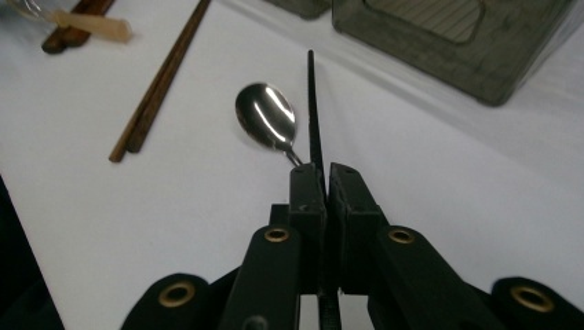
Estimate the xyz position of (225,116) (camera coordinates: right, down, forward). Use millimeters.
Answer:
(-47, -35, 214)

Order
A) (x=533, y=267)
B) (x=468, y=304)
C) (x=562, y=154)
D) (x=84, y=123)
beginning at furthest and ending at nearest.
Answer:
1. (x=84, y=123)
2. (x=562, y=154)
3. (x=533, y=267)
4. (x=468, y=304)

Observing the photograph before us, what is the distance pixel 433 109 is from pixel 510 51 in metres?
0.050

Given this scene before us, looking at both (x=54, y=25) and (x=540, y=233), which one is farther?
(x=54, y=25)

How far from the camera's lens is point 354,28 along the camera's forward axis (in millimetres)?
240

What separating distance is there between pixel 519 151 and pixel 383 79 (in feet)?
0.315

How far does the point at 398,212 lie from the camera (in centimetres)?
15.7

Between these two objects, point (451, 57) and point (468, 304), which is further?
point (451, 57)

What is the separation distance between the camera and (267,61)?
24.5cm

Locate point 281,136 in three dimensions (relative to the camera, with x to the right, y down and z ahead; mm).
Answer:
(-6, -18, 192)

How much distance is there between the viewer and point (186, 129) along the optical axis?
0.692ft

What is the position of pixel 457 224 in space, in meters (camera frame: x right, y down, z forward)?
(0.083, 0.030, 0.149)

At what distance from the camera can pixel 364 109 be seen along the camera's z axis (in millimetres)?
201

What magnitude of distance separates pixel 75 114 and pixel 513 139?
0.310 meters

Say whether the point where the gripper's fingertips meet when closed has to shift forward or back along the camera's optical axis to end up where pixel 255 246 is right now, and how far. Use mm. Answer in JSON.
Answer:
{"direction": "back", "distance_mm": 49}

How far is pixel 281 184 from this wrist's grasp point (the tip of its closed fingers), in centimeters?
6.4

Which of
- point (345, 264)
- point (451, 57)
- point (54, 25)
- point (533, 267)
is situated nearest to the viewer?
point (345, 264)

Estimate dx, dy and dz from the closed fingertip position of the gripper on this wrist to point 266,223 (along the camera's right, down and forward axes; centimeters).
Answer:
(-2.2, 2.5, 5.0)

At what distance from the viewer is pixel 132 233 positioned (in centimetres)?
16.9

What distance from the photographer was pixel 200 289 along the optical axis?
0.054 m

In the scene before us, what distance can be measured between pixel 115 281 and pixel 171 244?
0.106 ft

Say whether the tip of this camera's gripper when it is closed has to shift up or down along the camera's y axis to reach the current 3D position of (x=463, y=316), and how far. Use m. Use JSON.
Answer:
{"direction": "down", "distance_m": 0.017}

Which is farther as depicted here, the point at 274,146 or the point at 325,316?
the point at 274,146

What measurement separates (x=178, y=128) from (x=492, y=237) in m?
0.200

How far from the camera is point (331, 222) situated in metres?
0.087

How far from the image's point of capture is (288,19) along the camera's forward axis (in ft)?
0.910

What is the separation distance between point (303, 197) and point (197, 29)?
26.8cm
